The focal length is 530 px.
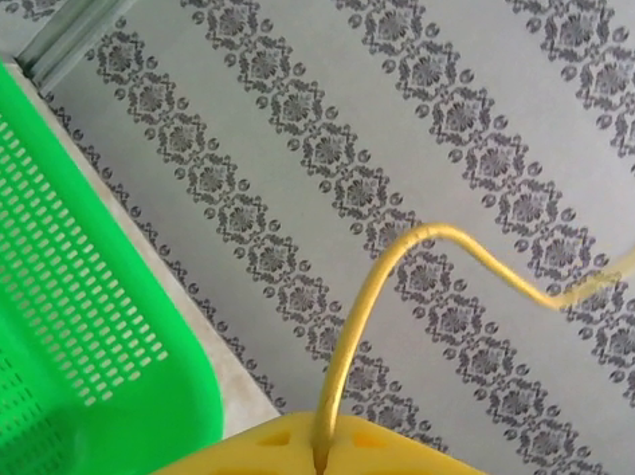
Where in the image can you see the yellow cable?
(359, 310)

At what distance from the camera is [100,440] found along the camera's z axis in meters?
0.34

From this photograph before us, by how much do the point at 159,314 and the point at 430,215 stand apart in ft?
1.10

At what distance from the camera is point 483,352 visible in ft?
1.95

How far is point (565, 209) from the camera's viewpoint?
550mm

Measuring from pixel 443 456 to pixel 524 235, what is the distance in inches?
20.90

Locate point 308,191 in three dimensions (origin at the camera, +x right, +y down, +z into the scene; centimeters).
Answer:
(-1.1, -5.3, 60.6)

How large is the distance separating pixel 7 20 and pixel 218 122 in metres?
0.24

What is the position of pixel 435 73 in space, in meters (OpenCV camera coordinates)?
(0.124, -0.172, 0.555)

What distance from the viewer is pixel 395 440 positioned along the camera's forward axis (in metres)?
0.08

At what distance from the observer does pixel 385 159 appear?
0.58 metres

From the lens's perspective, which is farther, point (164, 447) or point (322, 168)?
point (322, 168)

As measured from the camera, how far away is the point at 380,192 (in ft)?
1.93

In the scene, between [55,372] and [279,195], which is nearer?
[55,372]

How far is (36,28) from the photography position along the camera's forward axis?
23.59 inches

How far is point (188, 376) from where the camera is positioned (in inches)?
13.41

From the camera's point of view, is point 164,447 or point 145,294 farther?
point 145,294

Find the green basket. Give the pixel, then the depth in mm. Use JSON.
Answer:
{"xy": [4, 324], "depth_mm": 349}

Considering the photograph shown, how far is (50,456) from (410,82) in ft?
1.53
